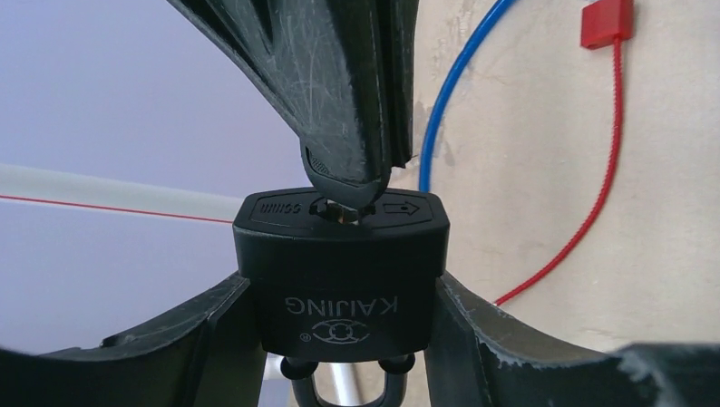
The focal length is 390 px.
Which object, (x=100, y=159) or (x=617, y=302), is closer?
(x=617, y=302)

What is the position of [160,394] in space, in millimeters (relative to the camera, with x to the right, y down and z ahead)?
(-32, 31, 63)

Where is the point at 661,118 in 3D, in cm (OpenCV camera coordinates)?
(20.7, -5.9, 26.0)

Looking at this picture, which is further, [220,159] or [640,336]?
[220,159]

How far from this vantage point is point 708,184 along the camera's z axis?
233 mm

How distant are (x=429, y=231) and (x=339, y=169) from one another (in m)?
0.028

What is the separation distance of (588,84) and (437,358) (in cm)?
29.3

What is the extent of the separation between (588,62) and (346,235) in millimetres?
310

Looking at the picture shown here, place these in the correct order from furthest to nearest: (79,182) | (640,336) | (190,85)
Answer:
(190,85) → (79,182) → (640,336)

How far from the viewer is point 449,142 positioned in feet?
1.413

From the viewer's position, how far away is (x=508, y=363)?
57mm

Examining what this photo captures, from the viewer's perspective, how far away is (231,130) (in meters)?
0.659

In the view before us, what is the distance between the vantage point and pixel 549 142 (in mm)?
329

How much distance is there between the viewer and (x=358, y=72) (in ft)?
0.245

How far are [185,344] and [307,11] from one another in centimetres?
6.6

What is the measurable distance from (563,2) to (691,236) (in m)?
0.225

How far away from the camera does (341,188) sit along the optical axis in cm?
9.6

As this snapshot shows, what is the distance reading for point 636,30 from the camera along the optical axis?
0.928ft

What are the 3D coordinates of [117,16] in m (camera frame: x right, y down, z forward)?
(-0.357, -0.275, 0.574)

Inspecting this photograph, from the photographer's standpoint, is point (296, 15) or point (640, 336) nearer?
point (296, 15)

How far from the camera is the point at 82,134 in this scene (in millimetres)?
550

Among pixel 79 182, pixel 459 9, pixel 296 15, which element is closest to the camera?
pixel 296 15

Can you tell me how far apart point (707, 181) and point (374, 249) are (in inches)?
10.00
